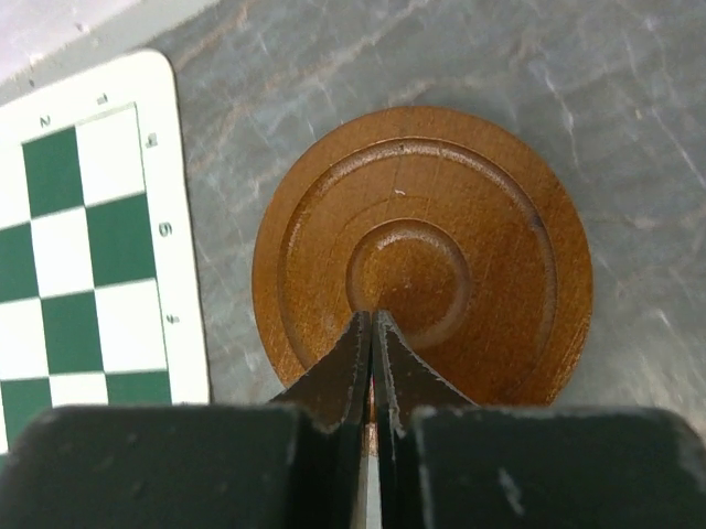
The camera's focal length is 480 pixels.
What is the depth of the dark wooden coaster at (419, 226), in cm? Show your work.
Physical size ≈ 10.4 cm
Opposite edges: (258, 236), (590, 268)
Size in the image = √((590 - 258)² + (268 - 236)²) = 334 px
Depth = focal length · physical size / size in the image = 480 · 10.4 / 334 = 14.9 cm
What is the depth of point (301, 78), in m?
0.169
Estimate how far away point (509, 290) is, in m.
0.137
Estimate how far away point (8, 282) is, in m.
0.229
